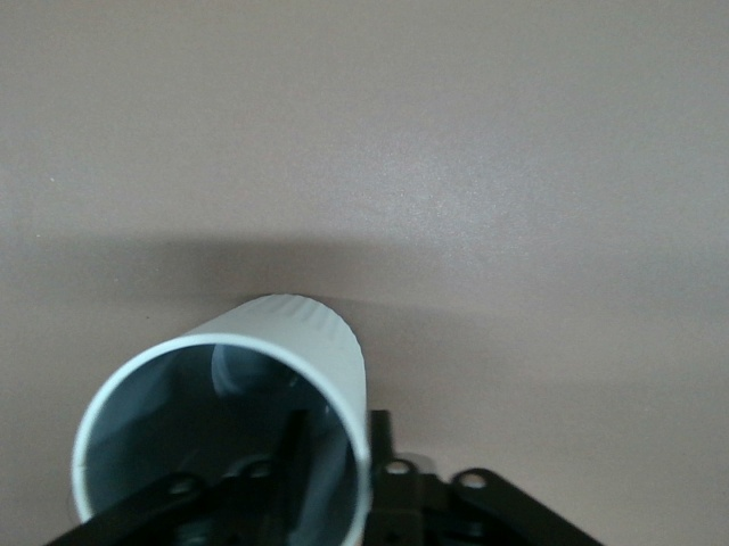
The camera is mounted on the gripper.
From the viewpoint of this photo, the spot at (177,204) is 203 mm away.
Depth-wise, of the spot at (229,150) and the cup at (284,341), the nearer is the cup at (284,341).
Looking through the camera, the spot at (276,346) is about 125 mm away.
